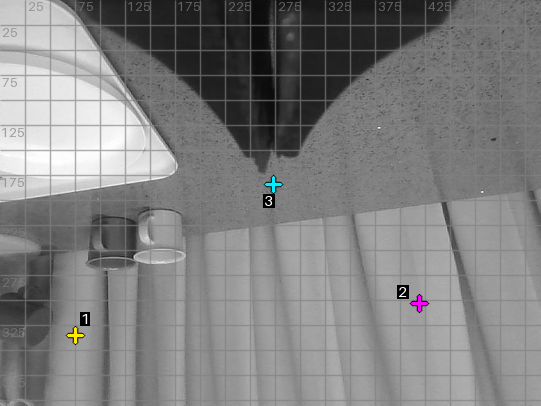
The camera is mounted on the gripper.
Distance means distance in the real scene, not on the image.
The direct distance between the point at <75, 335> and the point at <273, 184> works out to 45.8 cm.
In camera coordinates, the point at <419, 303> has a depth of 68.5 cm.
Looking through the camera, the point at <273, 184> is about 60.6 cm away.
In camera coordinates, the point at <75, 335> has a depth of 74.6 cm.
